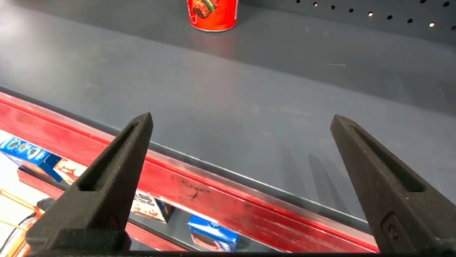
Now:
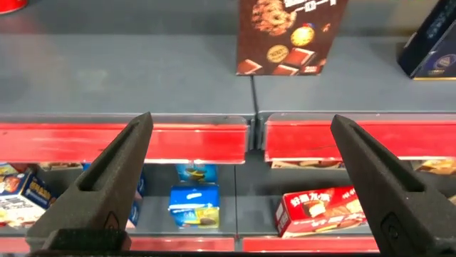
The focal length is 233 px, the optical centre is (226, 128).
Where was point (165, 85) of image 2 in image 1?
[439, 163]
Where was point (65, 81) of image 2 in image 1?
[314, 124]
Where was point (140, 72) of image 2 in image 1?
[395, 135]
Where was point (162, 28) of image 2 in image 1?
[393, 77]
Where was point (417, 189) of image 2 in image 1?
on the gripper
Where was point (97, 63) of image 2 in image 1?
[339, 109]
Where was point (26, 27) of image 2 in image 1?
[246, 45]
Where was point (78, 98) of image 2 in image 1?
[340, 153]
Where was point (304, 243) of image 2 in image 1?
out of view
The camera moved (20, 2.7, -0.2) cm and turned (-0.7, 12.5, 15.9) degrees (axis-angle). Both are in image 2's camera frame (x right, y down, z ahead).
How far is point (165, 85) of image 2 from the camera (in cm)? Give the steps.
In image 1: (439, 163)
Lens distortion: small
With the camera's turn undone = (439, 163) rotated by (0.7, -12.5, -15.9) degrees = (361, 111)
Parallax in x = 361 - 165 = 196 px
Pixels from centre = 361 - 226 = 135 px
Depth = (focal length × move right - pixels from centre × move ahead) / parallax = (233 × 20 - 135 × (-0.2)) / 196 = (4660 - (-27)) / 196 = 4687 / 196 = 23.9 cm
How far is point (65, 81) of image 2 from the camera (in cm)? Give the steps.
In image 1: (314, 124)
Lens distortion: small
With the camera's turn undone = (314, 124) rotated by (0.7, -12.5, -15.9) degrees = (256, 106)
Parallax in x = 256 - 65 = 191 px
Pixels from centre = 256 - 226 = 30 px
Depth = (focal length × move right - pixels from centre × move ahead) / parallax = (233 × 20 - 30 × (-0.2)) / 191 = (4660 - (-6)) / 191 = 4666 / 191 = 24.4 cm
